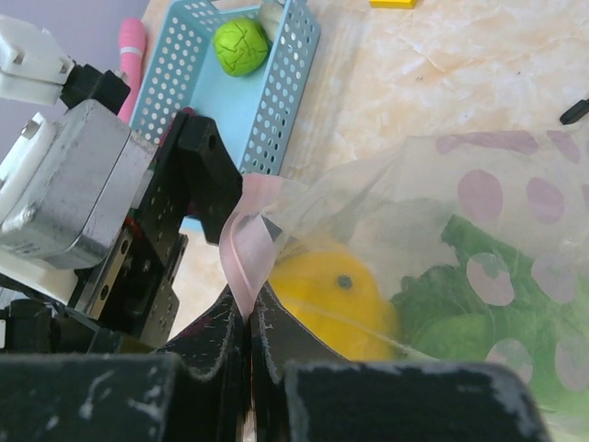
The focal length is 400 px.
> Pixel column 188, row 36 is how far from the camera? A rough figure will do. Spell it out.
twenty-two inches
> Tell me how far into the scene the basket seen at column 282, row 93 sits, measured from the camera. A rough figure will do. Spell it out.
eighteen inches
> Range to the table seen at column 467, row 64? A rough figure will do. Spell it out.
sixteen inches
> How distant is the basket seen at column 282, row 93 from the bag seen at column 513, row 185? A rough figure will do. Spell it out.
ten inches
> I'd like to know which is nearer the camera: pixel column 315, row 68 or pixel column 347, row 209.
pixel column 347, row 209
